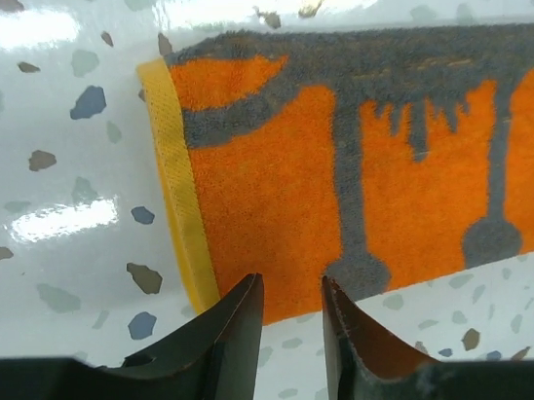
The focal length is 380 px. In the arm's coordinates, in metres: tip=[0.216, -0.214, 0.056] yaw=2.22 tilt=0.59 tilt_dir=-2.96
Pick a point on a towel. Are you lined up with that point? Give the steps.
Towel: pixel (382, 161)
Going straight down, the gripper lands at: (276, 255)
Error right in the image ≈ 0.051 m
Error up in the image ≈ 0.041 m
Image right, in the arm's axes = (cos(yaw), sin(yaw)) = (cos(2.22), sin(2.22)) = (-0.605, 0.797)
Image up, in the arm's axes = (-sin(yaw), cos(yaw)) = (-0.797, -0.605)
Move = error right × image right + error up × image up = 0.051 × (-0.605, 0.797) + 0.041 × (-0.797, -0.605) = (-0.064, 0.016) m
Target = tip + move = (0.216, -0.214) + (-0.064, 0.016) = (0.152, -0.198) m
Length of the move = √((-0.064)² + 0.016²) = 0.066 m
Lined up (within 0.02 m)? 0.066 ≥ 0.02, so no
